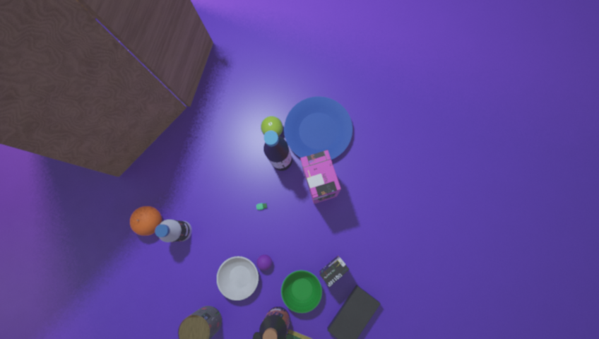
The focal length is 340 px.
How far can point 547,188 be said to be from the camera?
35.40 inches

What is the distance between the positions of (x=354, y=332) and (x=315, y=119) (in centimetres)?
55.8

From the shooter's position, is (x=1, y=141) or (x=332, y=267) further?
(x=332, y=267)

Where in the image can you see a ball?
[264,262]

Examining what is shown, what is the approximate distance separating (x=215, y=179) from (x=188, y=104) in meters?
0.229

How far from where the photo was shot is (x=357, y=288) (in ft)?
2.778

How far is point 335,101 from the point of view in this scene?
946 mm

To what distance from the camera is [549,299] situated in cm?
85.0

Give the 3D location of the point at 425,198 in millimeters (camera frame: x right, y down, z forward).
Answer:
(336, 78, 910)

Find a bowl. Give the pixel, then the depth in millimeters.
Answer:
(237, 278), 892 millimeters

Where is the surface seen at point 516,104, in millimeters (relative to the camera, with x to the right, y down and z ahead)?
(598, -179, 944)

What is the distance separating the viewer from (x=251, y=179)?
942 millimetres

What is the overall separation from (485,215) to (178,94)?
0.867 meters

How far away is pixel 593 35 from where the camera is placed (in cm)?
97.0

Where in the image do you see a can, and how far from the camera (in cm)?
(200,324), 77.4 cm

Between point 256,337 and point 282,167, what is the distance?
1.425 ft

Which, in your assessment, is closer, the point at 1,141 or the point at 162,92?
the point at 1,141

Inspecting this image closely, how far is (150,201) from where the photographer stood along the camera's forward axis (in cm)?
94.4

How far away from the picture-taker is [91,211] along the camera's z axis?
0.947 m
